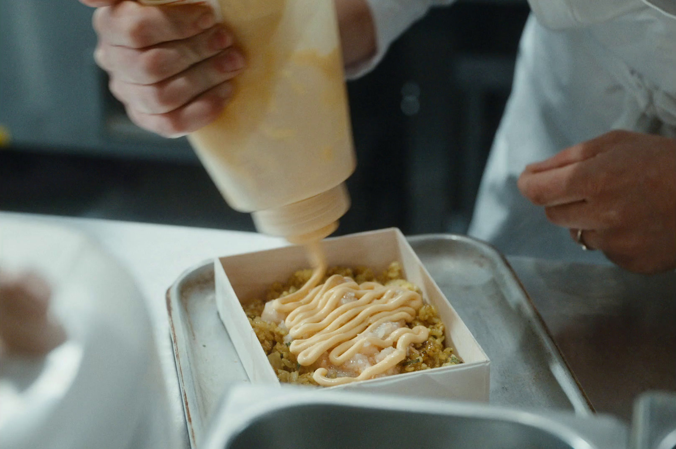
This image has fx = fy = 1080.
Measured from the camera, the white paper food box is 69.7 centimetres away.
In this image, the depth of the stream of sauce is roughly 62.5 centimetres.
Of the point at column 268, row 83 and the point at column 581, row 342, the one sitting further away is the point at column 581, row 342.
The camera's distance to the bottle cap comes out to 57.1 centimetres.
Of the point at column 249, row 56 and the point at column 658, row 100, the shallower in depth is the point at column 249, row 56.
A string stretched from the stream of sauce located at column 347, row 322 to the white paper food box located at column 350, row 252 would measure 8.2 centimetres.
